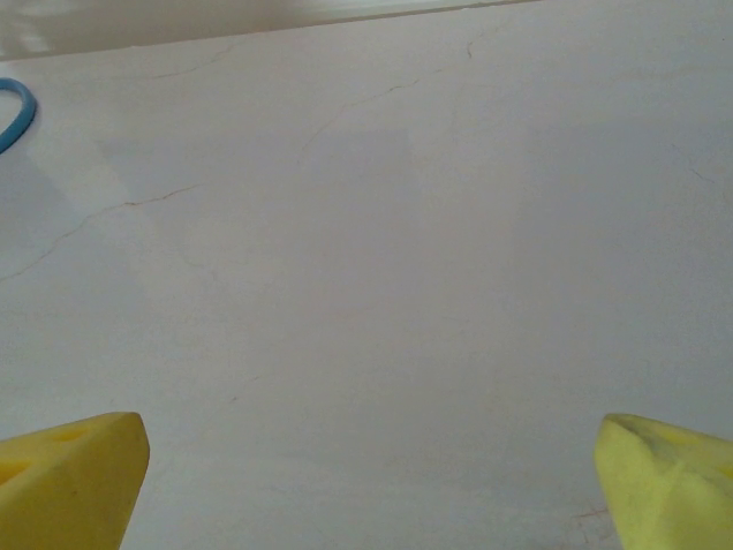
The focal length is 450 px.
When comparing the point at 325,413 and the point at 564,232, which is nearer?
the point at 325,413

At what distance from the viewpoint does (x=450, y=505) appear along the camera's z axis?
0.15 meters

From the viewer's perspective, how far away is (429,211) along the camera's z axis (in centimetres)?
23.3

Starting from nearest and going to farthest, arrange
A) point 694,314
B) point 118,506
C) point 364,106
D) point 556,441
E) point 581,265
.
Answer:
1. point 118,506
2. point 556,441
3. point 694,314
4. point 581,265
5. point 364,106

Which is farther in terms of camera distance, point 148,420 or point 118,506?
point 148,420

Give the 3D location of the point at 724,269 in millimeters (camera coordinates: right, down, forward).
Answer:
(147, -2, 185)

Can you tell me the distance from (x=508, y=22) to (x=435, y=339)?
0.29 meters

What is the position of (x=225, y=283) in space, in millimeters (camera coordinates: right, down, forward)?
(-70, 4, 225)

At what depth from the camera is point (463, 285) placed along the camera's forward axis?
201 mm

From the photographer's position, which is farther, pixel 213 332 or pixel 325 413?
pixel 213 332

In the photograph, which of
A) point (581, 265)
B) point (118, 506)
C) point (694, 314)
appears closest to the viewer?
point (118, 506)

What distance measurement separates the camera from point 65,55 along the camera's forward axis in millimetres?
460

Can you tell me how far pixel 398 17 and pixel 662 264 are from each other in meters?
0.31

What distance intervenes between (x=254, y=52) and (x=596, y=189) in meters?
0.31

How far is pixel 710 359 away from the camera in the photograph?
163 millimetres

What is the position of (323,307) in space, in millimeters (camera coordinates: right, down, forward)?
(-20, 15, 206)

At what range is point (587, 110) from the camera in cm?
26.4

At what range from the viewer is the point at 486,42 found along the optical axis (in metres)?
0.33

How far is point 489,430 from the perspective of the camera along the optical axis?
0.16m

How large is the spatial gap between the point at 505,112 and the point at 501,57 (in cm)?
6.9

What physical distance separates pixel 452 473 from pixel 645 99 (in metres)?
0.24

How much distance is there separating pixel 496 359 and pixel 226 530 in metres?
0.12

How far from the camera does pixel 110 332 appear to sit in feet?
0.71
